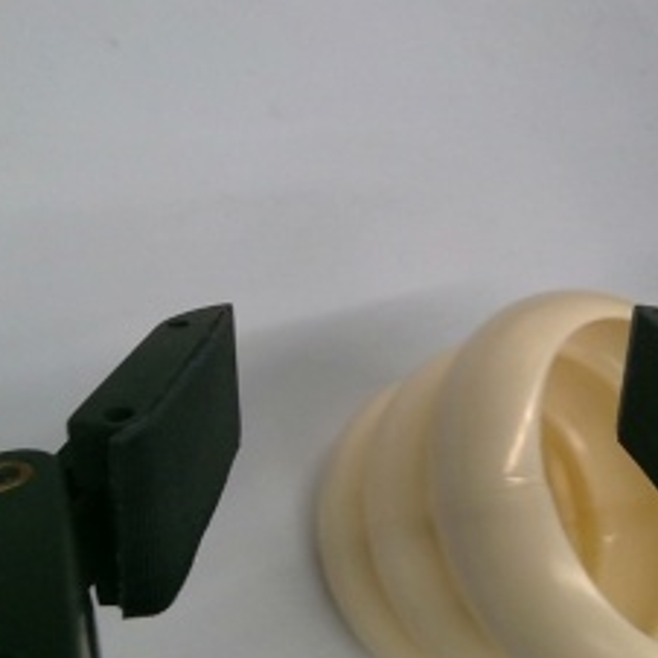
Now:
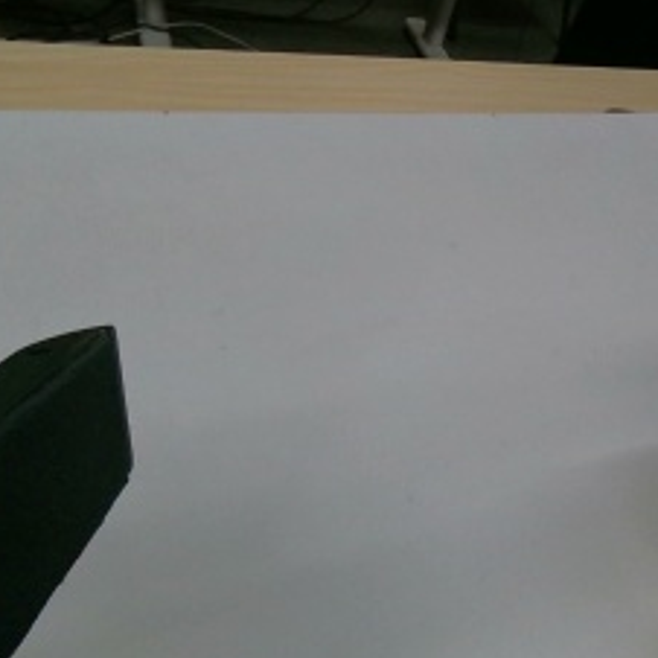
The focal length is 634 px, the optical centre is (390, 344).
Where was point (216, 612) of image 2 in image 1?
out of view
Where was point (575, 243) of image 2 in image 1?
[288, 58]
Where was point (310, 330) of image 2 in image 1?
out of view
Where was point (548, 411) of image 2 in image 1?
[203, 272]
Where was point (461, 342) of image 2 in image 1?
[96, 177]
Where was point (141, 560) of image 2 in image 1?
out of view
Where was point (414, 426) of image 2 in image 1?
[2, 289]
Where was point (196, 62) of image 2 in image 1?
out of view
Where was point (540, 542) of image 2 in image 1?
hidden
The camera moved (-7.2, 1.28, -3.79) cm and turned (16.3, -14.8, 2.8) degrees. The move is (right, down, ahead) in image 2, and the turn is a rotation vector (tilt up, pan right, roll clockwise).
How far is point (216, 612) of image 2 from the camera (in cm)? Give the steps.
In image 1: out of view, so can't triangulate
Depth by eye: about 18.6 cm
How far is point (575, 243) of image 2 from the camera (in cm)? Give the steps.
In image 1: (288, 58)
Lens distortion: small
Without the rotation = (288, 58) rotated by (-16.3, 14.8, -2.8) degrees = (447, 258)
Shift in x = 447 - 575 = -128 px
Pixels from centre = 447 - 390 = 57 px
Depth = (focal length * move right - pixels from centre * move ahead) / shift = (634 * (-7.2) - 57 * (-3.79)) / (-128) = (-4564.8 - (-216.03)) / (-128) = -4348.77 / (-128) = 34.0 cm
